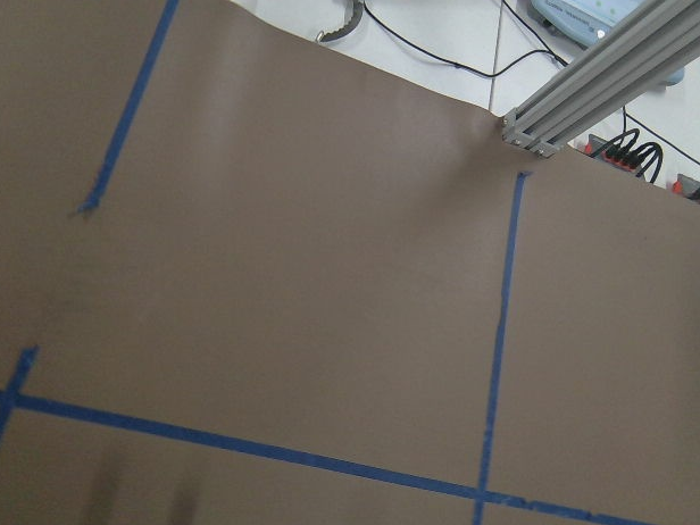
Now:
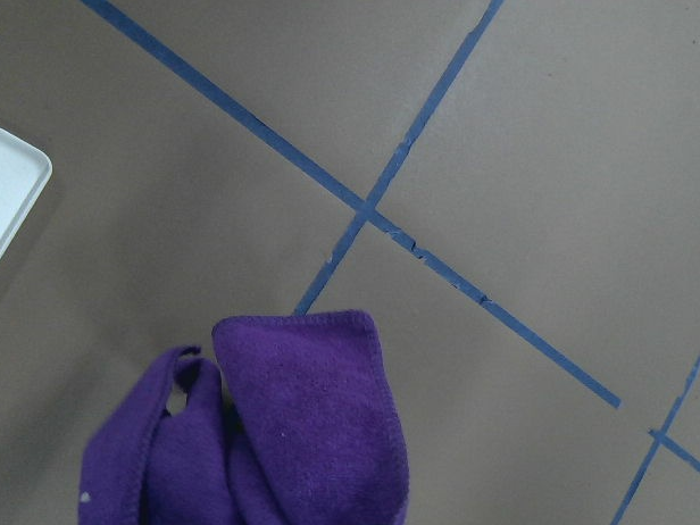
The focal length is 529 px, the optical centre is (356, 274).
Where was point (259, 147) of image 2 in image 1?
[392, 484]
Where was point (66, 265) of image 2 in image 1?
out of view
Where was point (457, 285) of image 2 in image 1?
[566, 516]
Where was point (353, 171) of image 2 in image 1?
[460, 467]
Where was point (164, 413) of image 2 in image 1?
out of view
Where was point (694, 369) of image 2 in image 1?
out of view
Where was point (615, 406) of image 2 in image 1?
out of view
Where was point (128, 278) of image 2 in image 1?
out of view
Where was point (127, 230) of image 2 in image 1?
out of view
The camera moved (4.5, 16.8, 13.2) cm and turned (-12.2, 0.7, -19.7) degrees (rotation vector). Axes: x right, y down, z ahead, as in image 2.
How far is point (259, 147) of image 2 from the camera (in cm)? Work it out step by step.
Same point in image 1: (392, 484)
Lens distortion: small
With the camera's turn undone = (392, 484) rotated by (12.2, -0.7, 19.7) degrees = (334, 363)
Disparity in y = 363 - 147 = 216 px
Pixels from centre = 363 - 274 = 89 px
Depth = (focal length × move down - pixels from centre × move ahead) / disparity = (529 × 16.8 - 89 × 13.2) / 216 = (8887.2 - 1174.8) / 216 = 7712.4 / 216 = 35.7 cm
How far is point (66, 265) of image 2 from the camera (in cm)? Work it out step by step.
Same point in image 1: out of view, so can't triangulate
Estimated depth ≈ 32.2 cm
